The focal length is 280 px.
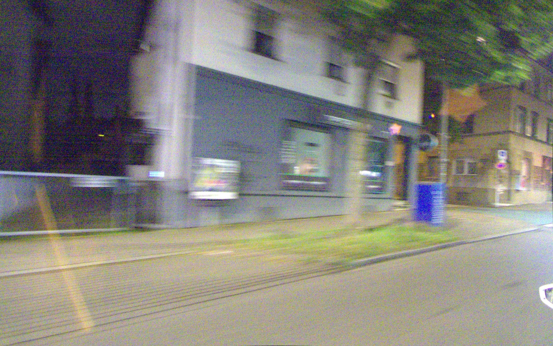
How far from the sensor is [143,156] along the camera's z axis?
47.3 feet

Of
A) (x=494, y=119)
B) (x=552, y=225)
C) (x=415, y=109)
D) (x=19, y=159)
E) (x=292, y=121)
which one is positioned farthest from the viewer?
(x=494, y=119)

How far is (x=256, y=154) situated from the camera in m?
8.69

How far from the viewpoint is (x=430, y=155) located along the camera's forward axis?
80.1ft

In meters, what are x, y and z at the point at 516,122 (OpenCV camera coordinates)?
(17.81, -3.75, 21.21)

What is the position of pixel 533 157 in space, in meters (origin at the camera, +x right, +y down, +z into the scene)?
(20.11, -1.34, 22.39)

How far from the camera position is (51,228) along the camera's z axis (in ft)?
21.0

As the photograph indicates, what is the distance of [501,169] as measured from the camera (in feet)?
67.5

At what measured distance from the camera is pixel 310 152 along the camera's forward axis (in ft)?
33.6

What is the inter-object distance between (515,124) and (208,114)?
945 inches

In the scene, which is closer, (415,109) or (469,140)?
(415,109)

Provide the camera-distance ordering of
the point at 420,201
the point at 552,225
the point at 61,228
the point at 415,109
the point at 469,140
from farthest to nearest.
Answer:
1. the point at 469,140
2. the point at 415,109
3. the point at 552,225
4. the point at 420,201
5. the point at 61,228

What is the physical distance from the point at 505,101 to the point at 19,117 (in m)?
29.1

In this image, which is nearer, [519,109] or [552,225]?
[552,225]

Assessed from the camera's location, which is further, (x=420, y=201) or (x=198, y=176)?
(x=420, y=201)

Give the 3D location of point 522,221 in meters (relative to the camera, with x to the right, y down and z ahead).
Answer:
(9.05, 1.64, 10.52)

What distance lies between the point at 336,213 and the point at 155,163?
7163 millimetres

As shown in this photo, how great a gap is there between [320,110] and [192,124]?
4.50 m

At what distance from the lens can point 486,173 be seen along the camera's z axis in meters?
20.7

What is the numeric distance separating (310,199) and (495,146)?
58.8ft

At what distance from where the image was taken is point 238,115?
27.3 feet

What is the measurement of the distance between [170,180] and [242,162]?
205 centimetres

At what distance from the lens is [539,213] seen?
45.3 ft
